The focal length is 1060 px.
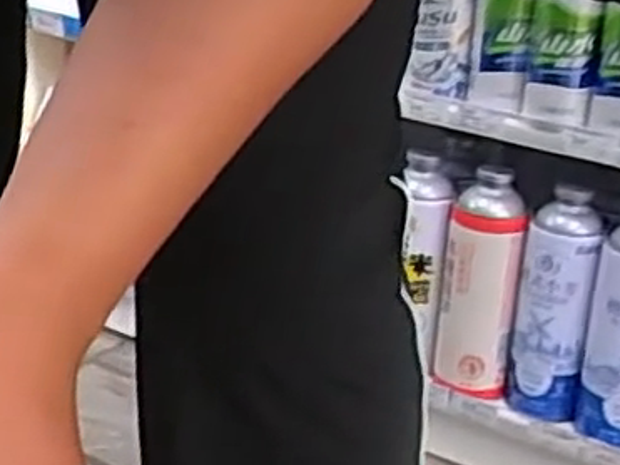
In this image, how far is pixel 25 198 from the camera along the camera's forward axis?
1.231 ft

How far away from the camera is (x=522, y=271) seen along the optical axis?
1065 millimetres

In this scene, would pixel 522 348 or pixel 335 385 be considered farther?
pixel 522 348

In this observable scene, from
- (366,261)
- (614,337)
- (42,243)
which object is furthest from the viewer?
(614,337)

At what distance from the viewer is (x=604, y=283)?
102.8 centimetres

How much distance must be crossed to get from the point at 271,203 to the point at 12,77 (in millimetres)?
161

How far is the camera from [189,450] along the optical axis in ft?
1.83

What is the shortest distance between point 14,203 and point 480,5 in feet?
2.44

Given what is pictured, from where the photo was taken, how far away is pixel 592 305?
1031 millimetres

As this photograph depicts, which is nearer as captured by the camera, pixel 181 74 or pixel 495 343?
pixel 181 74

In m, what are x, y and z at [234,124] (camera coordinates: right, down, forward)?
(-0.029, -0.041, 0.409)

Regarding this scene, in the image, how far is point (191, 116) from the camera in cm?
38.9

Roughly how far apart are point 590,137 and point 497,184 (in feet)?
0.38

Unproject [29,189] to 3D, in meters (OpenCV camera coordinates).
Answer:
(-0.097, -0.015, 0.377)

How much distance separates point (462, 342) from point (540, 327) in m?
0.08

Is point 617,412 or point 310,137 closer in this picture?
point 310,137

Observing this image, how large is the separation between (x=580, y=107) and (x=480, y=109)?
104mm

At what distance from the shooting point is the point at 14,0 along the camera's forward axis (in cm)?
58.5

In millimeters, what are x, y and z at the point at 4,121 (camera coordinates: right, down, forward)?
(-167, -61, 597)

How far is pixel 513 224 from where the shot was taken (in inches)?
42.09

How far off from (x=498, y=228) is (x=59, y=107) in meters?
0.74

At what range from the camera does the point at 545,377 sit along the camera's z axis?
1.09 meters

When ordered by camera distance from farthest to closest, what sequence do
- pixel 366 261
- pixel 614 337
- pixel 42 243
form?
pixel 614 337, pixel 366 261, pixel 42 243
